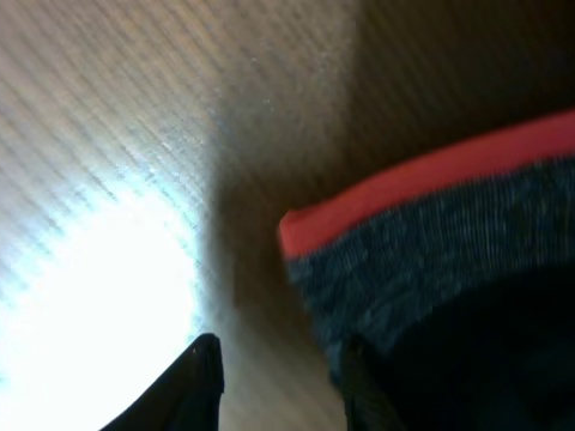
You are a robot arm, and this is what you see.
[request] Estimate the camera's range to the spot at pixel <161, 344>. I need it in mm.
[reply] 113 millimetres
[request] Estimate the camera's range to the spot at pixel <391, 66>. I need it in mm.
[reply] 100 millimetres
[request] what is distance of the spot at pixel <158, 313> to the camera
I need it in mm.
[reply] 111 millimetres
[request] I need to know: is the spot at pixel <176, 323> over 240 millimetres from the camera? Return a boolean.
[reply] False
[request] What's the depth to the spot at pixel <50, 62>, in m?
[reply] 0.09 metres
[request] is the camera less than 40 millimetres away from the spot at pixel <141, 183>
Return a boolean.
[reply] False
